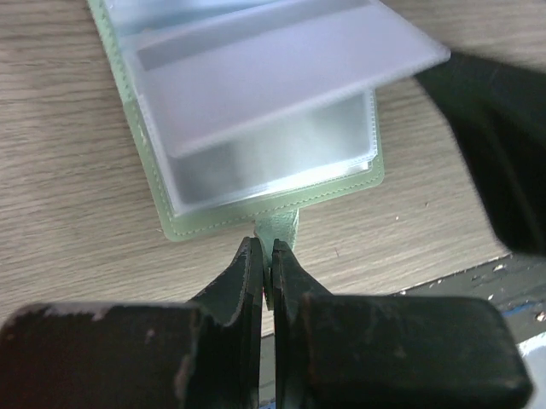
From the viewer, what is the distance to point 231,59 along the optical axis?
10.3 centimetres

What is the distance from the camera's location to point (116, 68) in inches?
4.72

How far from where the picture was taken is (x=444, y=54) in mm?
105

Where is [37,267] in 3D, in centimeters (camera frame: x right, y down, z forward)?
(-9.9, 2.6, 13.9)

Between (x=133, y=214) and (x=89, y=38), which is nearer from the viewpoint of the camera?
(x=89, y=38)

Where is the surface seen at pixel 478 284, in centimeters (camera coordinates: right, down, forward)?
(15.5, 5.9, 25.2)

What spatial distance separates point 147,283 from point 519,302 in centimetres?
29.9

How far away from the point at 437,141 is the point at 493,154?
3.01 inches

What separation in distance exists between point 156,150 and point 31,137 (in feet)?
0.144

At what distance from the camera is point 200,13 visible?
0.122 meters

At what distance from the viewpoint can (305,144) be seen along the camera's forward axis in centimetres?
14.6

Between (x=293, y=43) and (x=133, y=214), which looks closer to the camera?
(x=293, y=43)

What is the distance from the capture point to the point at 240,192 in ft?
0.482

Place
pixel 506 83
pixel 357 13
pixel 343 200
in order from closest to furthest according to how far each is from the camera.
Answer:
pixel 506 83 < pixel 357 13 < pixel 343 200

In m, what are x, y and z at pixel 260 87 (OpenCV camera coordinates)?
(-0.004, -0.034, 0.095)

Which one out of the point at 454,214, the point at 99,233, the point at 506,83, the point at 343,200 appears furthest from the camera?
the point at 454,214

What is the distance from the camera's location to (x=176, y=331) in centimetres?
3.2

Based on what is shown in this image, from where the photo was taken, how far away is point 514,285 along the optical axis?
0.885ft

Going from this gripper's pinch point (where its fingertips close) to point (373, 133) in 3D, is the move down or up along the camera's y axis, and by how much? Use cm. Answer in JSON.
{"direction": "up", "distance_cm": 5.2}

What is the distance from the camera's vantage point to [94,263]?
0.147 metres

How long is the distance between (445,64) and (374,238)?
0.373ft

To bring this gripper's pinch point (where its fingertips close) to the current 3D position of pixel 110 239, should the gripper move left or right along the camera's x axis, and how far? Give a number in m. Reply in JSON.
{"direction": "left", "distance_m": 0.068}

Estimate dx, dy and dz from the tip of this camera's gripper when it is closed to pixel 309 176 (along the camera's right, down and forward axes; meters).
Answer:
(0.020, -0.032, 0.005)

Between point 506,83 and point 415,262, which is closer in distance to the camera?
point 506,83

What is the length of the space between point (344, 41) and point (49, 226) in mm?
132

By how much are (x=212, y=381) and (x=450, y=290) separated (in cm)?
24.6

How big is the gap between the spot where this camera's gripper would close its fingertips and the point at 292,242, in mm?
22
